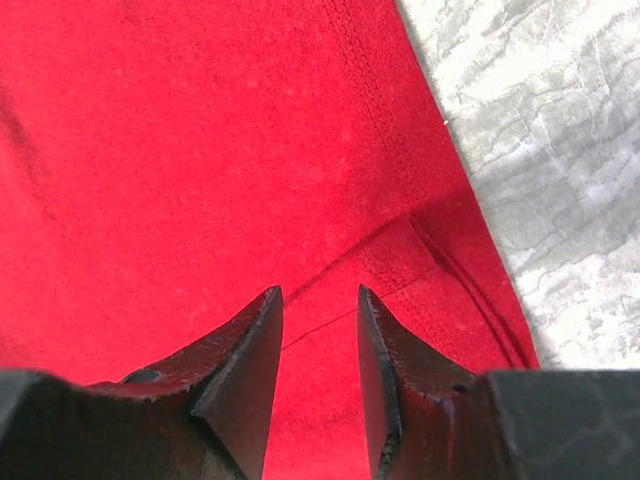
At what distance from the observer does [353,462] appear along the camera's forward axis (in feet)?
0.734

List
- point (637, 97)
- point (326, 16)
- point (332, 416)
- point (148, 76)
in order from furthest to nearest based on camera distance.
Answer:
point (332, 416) > point (148, 76) > point (326, 16) > point (637, 97)

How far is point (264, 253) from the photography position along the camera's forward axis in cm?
20.3

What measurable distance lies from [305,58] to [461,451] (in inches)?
6.19

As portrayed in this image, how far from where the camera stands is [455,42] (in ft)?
0.489

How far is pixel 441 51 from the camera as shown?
151mm

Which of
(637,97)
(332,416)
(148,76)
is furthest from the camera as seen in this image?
(332,416)

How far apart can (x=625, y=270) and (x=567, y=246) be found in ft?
0.070

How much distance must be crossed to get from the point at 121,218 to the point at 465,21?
0.605 feet

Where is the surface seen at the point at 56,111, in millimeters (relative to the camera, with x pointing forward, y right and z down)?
(221, -132, -65)

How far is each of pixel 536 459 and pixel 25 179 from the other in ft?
0.933

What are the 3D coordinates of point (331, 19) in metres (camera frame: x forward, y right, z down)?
(0.160, 0.004, -0.081)

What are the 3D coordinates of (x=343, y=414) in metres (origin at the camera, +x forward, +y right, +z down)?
(0.216, 0.012, 0.088)

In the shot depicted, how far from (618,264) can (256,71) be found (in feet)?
0.511

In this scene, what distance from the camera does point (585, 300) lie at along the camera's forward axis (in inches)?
6.29

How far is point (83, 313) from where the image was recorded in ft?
0.860

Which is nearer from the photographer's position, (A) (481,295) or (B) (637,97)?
(B) (637,97)

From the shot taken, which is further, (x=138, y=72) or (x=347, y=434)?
(x=347, y=434)

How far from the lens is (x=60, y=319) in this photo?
0.271 m

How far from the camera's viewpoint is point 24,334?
0.291 meters

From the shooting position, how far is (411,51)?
15.3cm

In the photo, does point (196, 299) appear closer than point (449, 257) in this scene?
No

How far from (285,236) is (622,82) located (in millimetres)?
137
